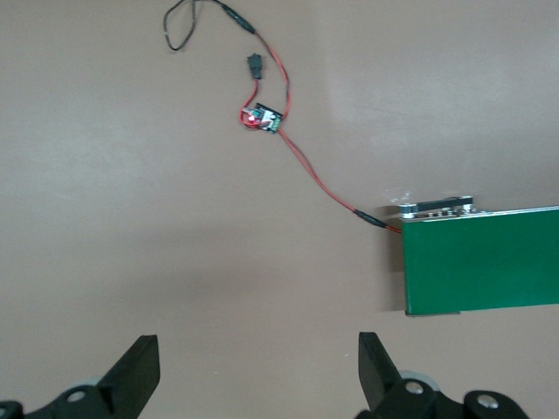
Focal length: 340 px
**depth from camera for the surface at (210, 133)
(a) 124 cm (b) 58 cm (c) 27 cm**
b

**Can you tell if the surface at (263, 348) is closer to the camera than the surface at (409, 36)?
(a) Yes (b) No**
b

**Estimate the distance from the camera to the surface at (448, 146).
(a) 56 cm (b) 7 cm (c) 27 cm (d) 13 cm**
a

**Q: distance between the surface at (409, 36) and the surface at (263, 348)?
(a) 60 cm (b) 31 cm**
a

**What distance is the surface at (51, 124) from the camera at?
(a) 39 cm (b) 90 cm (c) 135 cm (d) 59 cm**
d

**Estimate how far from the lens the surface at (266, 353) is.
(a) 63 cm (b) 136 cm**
a

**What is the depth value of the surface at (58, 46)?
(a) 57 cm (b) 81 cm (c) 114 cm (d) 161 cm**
a

